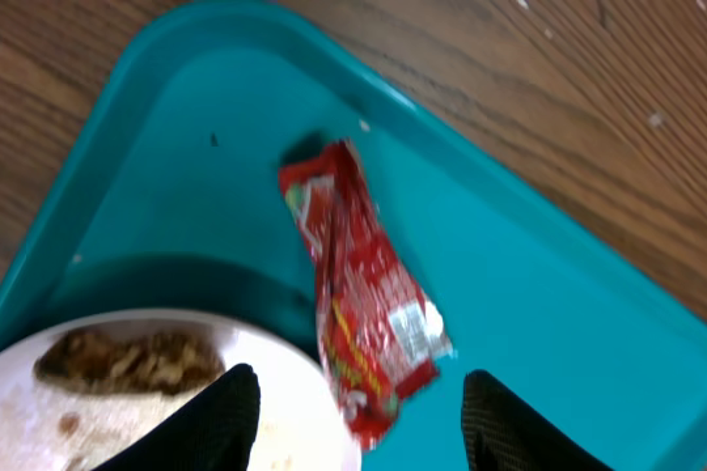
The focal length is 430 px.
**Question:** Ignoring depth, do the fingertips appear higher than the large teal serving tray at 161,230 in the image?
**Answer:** No

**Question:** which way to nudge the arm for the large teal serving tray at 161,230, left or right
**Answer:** Left

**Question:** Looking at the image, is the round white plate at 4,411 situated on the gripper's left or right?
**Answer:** Left

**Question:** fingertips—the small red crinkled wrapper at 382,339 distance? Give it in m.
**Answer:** 0.111 m

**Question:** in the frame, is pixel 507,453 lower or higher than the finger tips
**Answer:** Lower

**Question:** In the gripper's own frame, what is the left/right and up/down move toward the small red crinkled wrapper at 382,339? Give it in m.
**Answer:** Right 0.009 m, then down 0.062 m

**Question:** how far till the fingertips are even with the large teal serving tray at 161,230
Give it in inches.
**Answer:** 3.5 in

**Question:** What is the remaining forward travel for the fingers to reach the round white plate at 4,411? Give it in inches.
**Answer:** 2.5 in

